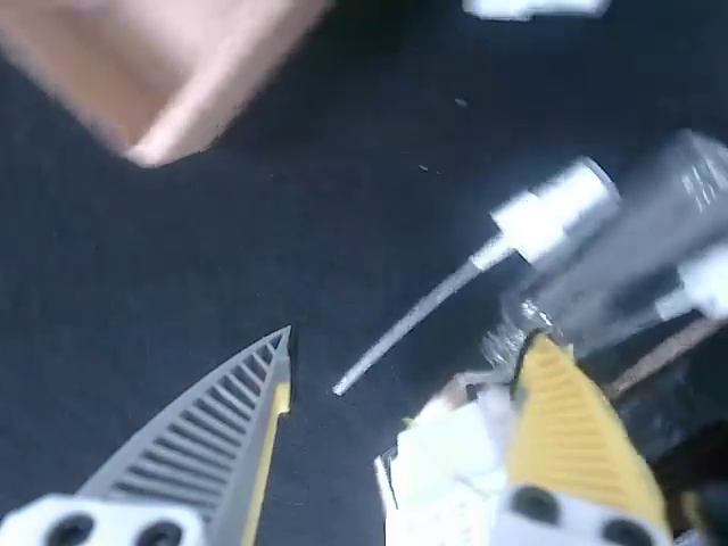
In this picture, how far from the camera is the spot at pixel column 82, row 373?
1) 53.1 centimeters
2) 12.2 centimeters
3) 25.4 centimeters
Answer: 3
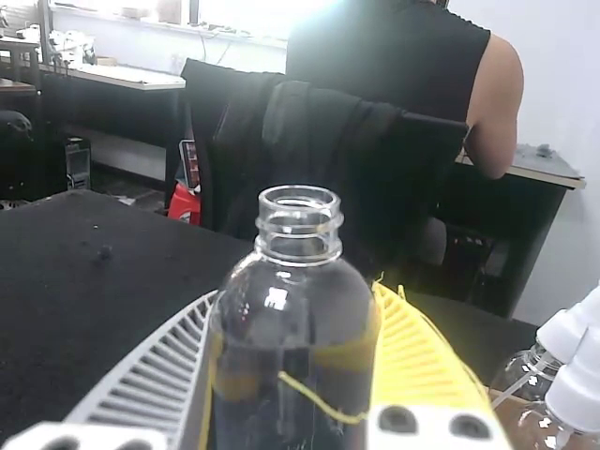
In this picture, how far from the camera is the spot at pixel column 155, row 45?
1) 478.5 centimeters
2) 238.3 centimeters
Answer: 2
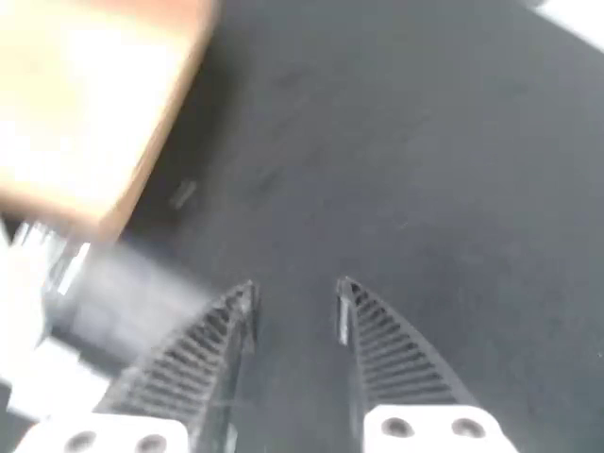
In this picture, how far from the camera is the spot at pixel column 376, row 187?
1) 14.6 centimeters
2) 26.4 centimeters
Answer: 2
